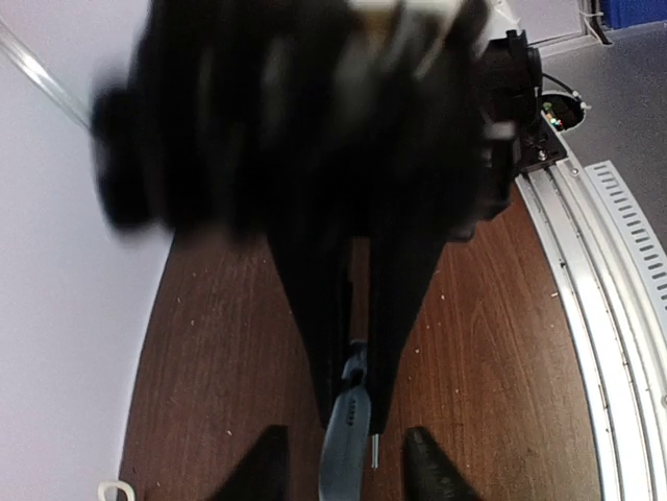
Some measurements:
From where the picture was taken, the surface at <97, 44> is about 49 centimetres away.
Of the surface at <631, 394> and the surface at <268, 477>, the camera is closer to the surface at <268, 477>.
Of the surface at <495, 255> and the surface at <141, 410>, the one sitting further away is the surface at <141, 410>.
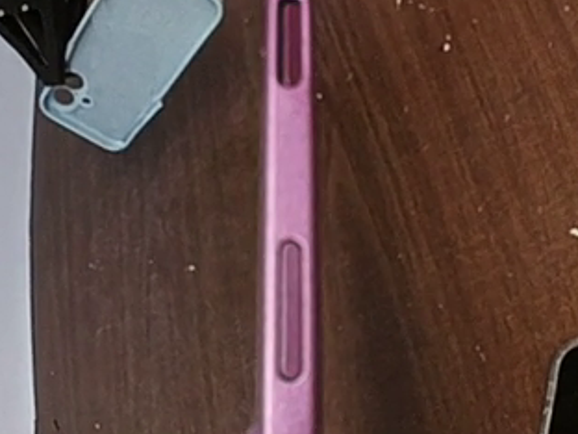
From where the picture was taken, the surface at <112, 88> is about 42 centimetres away.
Of the surface at <269, 429> and the surface at <52, 86>, the camera is closer to the surface at <269, 429>.
Of the surface at <252, 63> and the surface at <373, 308>, the one sitting further away is the surface at <252, 63>.
